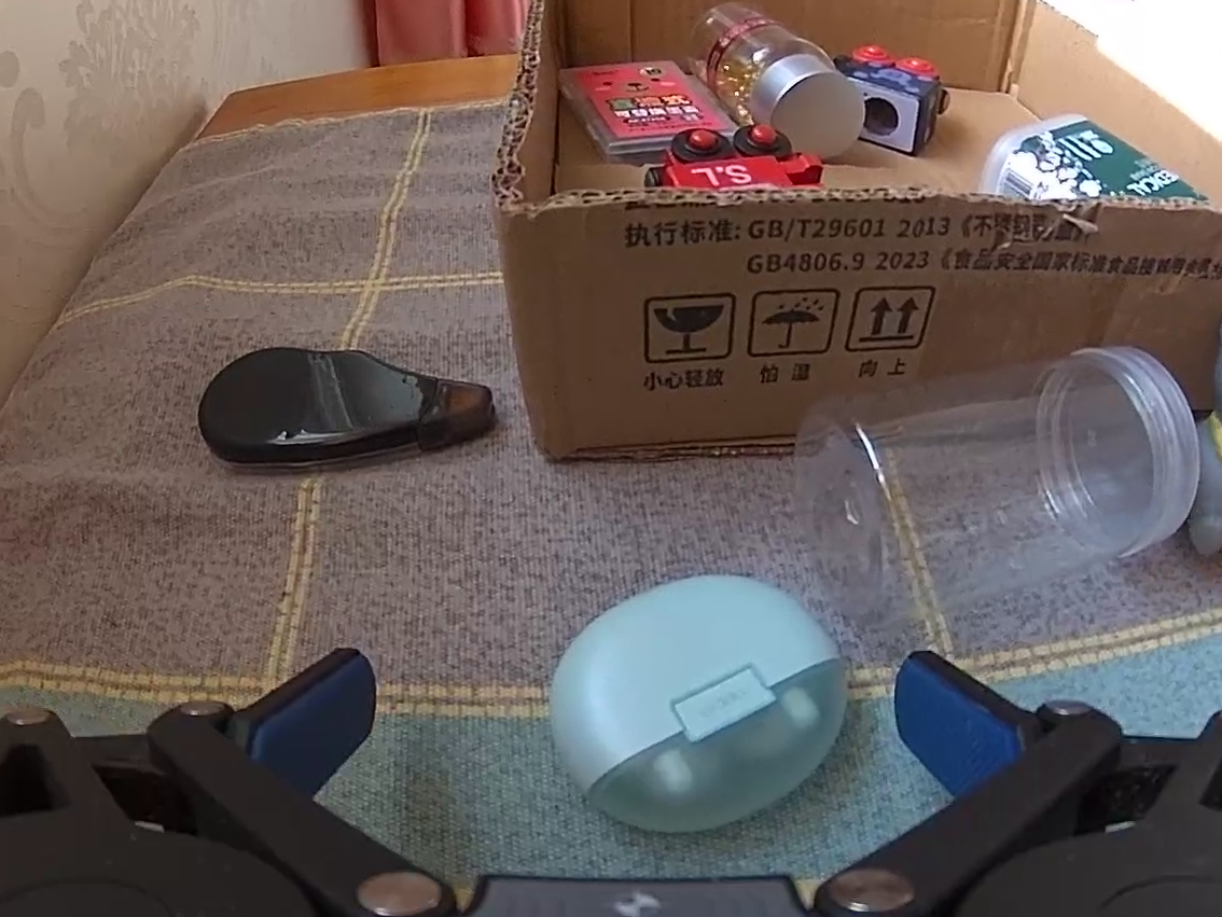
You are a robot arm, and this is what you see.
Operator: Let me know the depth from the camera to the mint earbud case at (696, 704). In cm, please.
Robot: 14.6 centimeters
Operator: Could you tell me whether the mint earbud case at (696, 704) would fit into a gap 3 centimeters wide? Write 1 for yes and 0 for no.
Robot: 0
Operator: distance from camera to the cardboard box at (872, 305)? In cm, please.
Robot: 18.0 centimeters
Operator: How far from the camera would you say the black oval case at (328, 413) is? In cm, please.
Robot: 21.2 centimeters
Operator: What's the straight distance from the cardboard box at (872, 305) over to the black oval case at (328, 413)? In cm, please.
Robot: 14.6 centimeters
